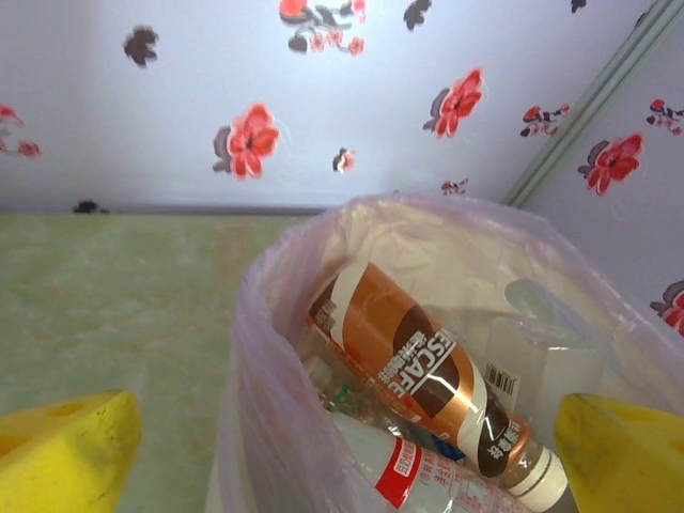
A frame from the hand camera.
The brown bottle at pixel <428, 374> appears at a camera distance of 22 cm.
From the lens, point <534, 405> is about 24 cm away.
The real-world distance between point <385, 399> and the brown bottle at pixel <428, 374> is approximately 3 cm.
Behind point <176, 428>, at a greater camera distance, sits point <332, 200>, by 32 cm.
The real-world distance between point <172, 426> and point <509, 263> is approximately 34 cm.
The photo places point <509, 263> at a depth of 29 cm.
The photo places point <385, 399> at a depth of 24 cm.
